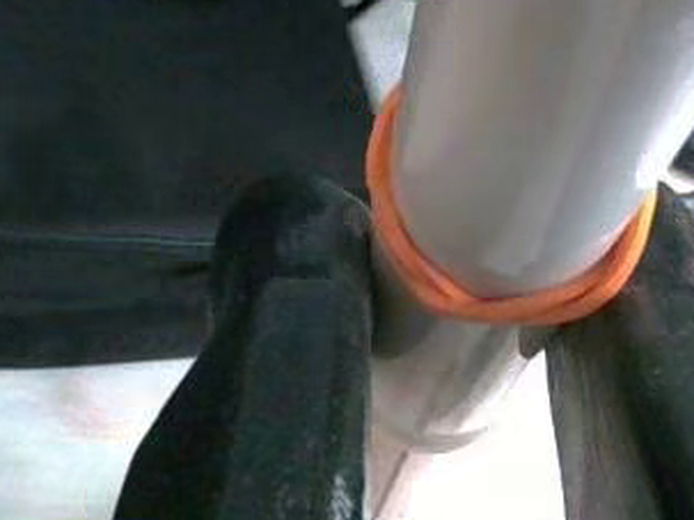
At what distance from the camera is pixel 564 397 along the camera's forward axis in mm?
76

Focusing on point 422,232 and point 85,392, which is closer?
point 422,232

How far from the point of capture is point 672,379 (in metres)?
0.063

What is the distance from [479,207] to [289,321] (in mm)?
16

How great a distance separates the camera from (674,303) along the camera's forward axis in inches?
2.66

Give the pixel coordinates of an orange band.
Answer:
(511, 305)

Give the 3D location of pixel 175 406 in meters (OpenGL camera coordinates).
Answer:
(-0.012, -0.010, -0.068)

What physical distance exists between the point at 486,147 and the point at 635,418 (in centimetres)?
2.1

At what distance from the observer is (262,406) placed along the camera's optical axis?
0.211ft

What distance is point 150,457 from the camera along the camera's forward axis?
0.216 ft

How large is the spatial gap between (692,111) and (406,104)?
20 millimetres

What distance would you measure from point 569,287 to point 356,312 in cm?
1.7

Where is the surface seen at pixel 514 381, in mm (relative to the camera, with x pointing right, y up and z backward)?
(17, -12, -93)

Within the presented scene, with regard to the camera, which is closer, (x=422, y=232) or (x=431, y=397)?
(x=422, y=232)

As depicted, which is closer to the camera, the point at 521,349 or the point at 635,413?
the point at 635,413

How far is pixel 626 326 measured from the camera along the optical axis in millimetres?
67

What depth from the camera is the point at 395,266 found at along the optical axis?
7.8cm

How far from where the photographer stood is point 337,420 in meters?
0.065
